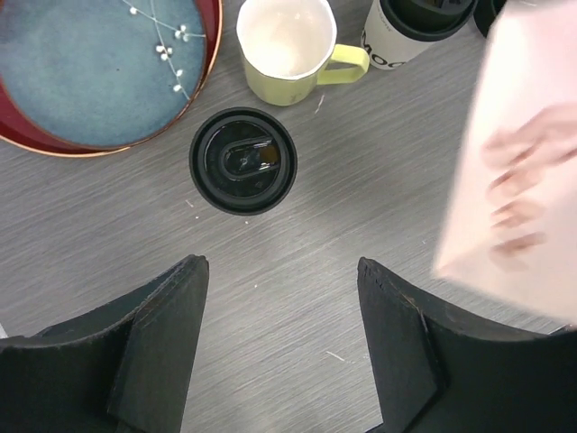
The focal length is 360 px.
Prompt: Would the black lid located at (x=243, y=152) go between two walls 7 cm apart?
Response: nope

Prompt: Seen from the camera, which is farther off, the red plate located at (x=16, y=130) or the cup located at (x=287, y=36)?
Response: red plate

